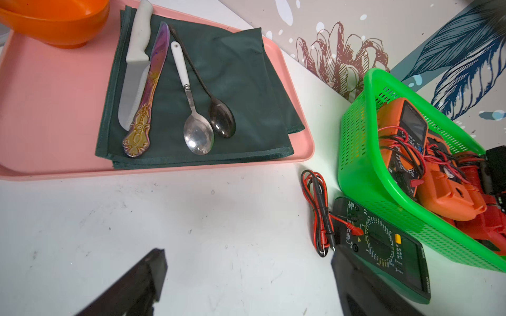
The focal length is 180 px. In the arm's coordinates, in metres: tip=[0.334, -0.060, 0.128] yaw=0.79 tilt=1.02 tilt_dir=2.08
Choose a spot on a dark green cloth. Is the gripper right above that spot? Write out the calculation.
Dark green cloth: at (233, 82)
Going straight down, the gripper lands at: (205, 255)
Gap right in the image ≈ 0.015 m
Gap up in the image ≈ 0.234 m
Image right, in the arm's axes = (cos(yaw), sin(yaw)) = (cos(0.79), sin(0.79)) = (0.704, 0.710)
Image up, in the arm's axes = (-sin(yaw), cos(yaw)) = (-0.710, 0.704)
Move = gap right × image right + gap up × image up = 0.015 × (0.704, 0.710) + 0.234 × (-0.710, 0.704) = (-0.156, 0.175) m
New position = tip + move = (0.334, -0.060) + (-0.156, 0.175) = (0.178, 0.115) m
Distance to move = √((-0.156)² + 0.175²) = 0.234 m
Lined up (within 0.02 m)? 0.234 ≥ 0.02, so no
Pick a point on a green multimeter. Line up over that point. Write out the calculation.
Green multimeter: at (383, 246)
Going straight down, the gripper lands at: (205, 255)
Gap right in the image ≈ 0.248 m
Gap up in the image ≈ 0.009 m
Image right, in the arm's axes = (cos(yaw), sin(yaw)) = (cos(0.79), sin(0.79)) = (0.704, 0.710)
Image up, in the arm's axes = (-sin(yaw), cos(yaw)) = (-0.710, 0.704)
Move = gap right × image right + gap up × image up = 0.248 × (0.704, 0.710) + 0.009 × (-0.710, 0.704) = (0.168, 0.182) m
New position = tip + move = (0.334, -0.060) + (0.168, 0.182) = (0.502, 0.122) m
Distance to move = √(0.168² + 0.182²) = 0.248 m
Lined up before the move (within 0.02 m)? 0.248 ≥ 0.02, so no
